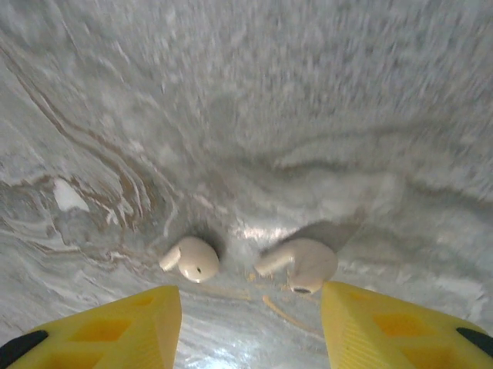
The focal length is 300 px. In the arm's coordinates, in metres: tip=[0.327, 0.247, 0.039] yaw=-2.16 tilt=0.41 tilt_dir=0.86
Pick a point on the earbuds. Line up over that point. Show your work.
Earbuds: at (193, 259)
Where the gripper would land: (275, 255)
Offset right in the image ≈ -0.027 m
Offset up in the image ≈ 0.000 m
Image right, in the arm's axes = (cos(yaw), sin(yaw)) = (cos(-2.16), sin(-2.16)) = (-0.556, -0.831)
Image up, in the arm's axes = (-sin(yaw), cos(yaw)) = (0.831, -0.556)
Move = offset right · image right + offset up · image up = -0.027 · (-0.556, -0.831) + 0.000 · (0.831, -0.556) = (0.015, 0.022) m
New position = tip + move = (0.327, 0.247) + (0.015, 0.022) = (0.342, 0.269) m
Length of the move = √(0.015² + 0.022²) = 0.027 m
Lined up already (within 0.02 m)? 0.027 ≥ 0.02, so no
